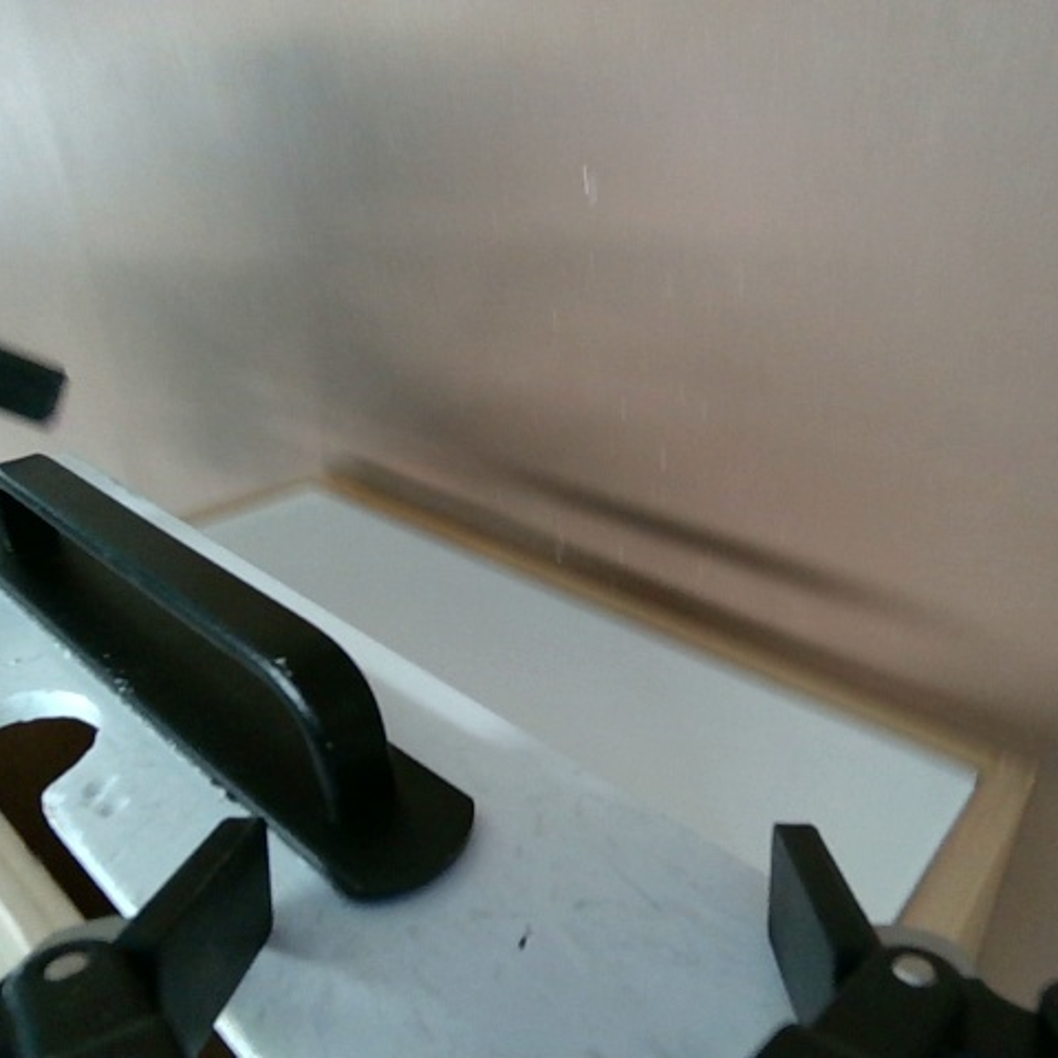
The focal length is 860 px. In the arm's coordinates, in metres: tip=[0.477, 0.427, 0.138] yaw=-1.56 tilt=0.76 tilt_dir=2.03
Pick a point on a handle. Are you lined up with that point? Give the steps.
Handle: at (327, 754)
Going straight down, the gripper lands at: (529, 842)
Error right in the picture ≈ -0.019 m
Error up in the picture ≈ 0.029 m
Picture right, in the arm's axes = (cos(yaw), sin(yaw)) = (cos(-1.56), sin(-1.56)) = (0.011, -1.000)
Picture up, in the arm's axes = (-sin(yaw), cos(yaw)) = (1.000, 0.011)
Move = error right · picture right + error up · picture up = -0.019 · (0.011, -1.000) + 0.029 · (1.000, 0.011) = (0.029, 0.019) m
New position = tip + move = (0.477, 0.427) + (0.029, 0.019) = (0.506, 0.446) m
Distance to move = √(0.029² + 0.019²) = 0.035 m
Lined up (within 0.02 m)? 0.035 ≥ 0.02, so no
